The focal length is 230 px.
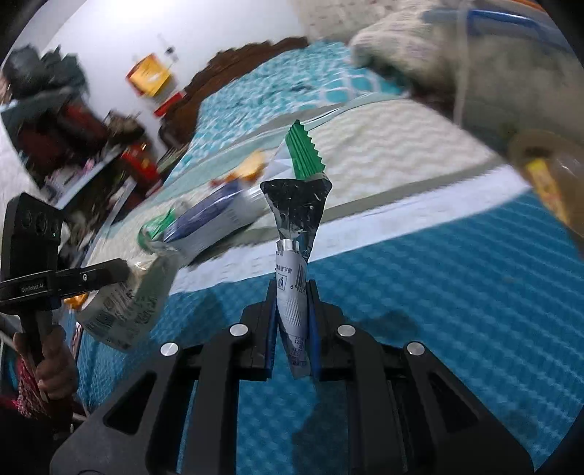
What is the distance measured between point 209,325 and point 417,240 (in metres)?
0.192

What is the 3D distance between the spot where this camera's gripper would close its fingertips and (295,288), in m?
0.037

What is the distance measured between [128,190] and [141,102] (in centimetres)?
95.9

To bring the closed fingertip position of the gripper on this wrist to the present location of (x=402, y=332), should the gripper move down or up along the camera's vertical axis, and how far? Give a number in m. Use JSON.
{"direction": "down", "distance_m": 0.024}

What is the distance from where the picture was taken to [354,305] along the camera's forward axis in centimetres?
14.5

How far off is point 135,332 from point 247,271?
4.96 inches

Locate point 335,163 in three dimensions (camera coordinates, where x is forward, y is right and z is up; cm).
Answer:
(28.6, 5.8, 9.4)

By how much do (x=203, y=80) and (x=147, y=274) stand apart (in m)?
2.283

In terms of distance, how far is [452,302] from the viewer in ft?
0.363

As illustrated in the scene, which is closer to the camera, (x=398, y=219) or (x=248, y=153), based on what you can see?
(x=398, y=219)

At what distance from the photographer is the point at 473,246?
0.125 meters

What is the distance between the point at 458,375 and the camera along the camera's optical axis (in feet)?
0.264

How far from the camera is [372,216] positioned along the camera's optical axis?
0.193m

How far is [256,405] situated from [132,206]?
2.072 metres

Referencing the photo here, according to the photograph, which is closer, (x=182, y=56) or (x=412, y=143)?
(x=412, y=143)

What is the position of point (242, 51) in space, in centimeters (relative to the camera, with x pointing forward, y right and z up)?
(160.0, -47.0, 176.9)

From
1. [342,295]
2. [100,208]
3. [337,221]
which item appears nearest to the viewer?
[342,295]

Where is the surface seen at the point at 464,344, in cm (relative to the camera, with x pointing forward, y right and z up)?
(9.0, 10.1, -6.4)

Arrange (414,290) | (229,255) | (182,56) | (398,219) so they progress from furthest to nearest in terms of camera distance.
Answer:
1. (182,56)
2. (229,255)
3. (398,219)
4. (414,290)

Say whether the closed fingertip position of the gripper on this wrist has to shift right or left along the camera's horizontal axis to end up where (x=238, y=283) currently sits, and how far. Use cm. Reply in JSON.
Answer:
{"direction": "left", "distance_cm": 5.3}

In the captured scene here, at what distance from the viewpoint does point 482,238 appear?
0.404ft

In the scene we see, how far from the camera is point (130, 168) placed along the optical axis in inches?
63.73

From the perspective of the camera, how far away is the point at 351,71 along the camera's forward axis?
1.915 ft

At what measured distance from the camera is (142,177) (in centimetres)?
170.4

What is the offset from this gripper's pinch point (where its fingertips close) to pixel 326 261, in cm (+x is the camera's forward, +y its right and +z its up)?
(5.3, 2.8, 1.5)

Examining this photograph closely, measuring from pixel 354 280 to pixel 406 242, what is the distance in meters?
0.051
